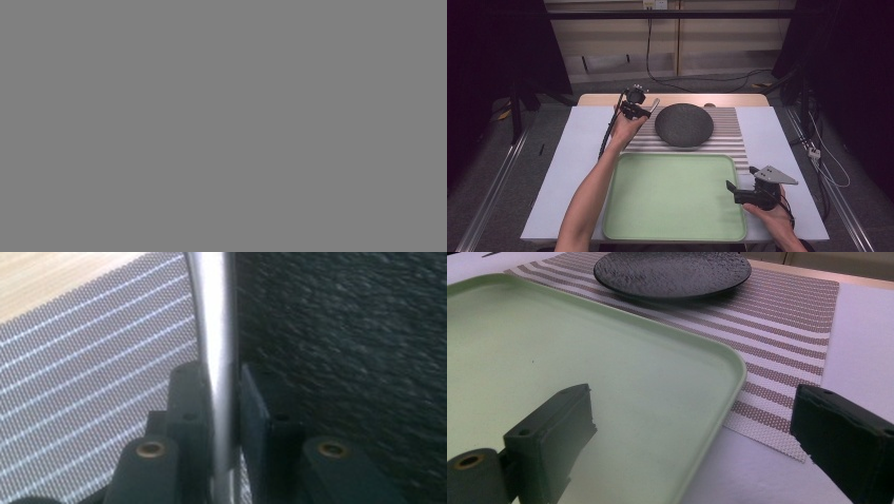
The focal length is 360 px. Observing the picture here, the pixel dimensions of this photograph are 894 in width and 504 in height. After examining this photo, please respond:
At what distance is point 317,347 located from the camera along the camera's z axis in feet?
0.601

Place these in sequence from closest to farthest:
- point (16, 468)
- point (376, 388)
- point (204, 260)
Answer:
point (204, 260)
point (16, 468)
point (376, 388)

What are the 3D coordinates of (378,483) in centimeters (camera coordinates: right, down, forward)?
(2.6, 1.8, 6.4)

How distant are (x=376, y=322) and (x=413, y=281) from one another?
0.119 feet

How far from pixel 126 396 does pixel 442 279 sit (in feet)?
0.593

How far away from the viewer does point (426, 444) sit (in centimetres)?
16.9

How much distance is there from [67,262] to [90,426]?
0.121 meters

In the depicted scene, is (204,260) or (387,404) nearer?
(204,260)

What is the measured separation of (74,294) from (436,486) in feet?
0.646

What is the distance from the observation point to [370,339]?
0.189 m

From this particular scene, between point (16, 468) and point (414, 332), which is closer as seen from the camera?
point (16, 468)

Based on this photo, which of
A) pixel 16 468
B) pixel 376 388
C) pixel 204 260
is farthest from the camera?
pixel 376 388

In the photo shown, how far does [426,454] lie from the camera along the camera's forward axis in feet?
0.547

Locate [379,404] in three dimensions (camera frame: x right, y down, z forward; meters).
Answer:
(0.071, 0.012, 0.175)

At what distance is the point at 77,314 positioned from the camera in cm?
19.0

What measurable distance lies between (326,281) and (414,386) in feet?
0.225

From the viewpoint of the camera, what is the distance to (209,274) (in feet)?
0.318

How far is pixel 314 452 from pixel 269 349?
107mm

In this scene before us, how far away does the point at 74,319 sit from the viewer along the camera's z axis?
0.189 m

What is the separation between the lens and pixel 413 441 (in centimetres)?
16.9

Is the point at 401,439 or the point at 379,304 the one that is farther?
the point at 379,304

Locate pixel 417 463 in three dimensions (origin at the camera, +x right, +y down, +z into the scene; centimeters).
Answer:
(8.2, 3.6, 16.4)

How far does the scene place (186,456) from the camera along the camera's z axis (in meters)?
0.076
